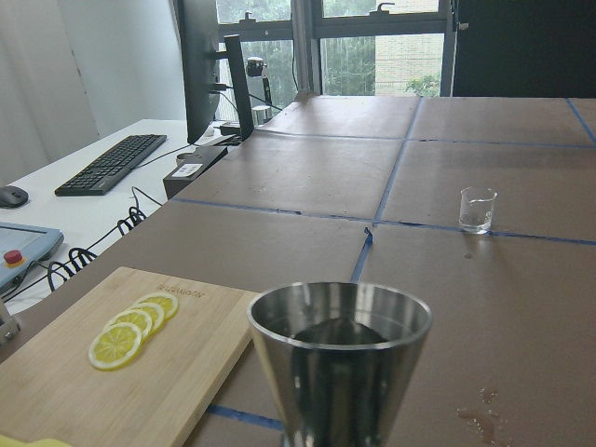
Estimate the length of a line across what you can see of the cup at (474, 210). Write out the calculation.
Real size: about 4.9 cm
Edges: (459, 209), (493, 212)
Apparent size = sqrt((493 - 459)^2 + (212 - 209)^2) = 34 px
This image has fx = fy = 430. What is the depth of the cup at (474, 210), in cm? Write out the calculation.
Depth = focal length * real size / apparent size = 430 * 4.9 / 34 = 62.0 cm
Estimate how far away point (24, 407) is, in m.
0.41
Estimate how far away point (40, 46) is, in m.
2.08
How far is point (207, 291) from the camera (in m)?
0.55
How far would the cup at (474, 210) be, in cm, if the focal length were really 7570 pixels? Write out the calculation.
Depth = focal length * real size / apparent size = 7570 * 4.9 / 34 = 1091.0 cm
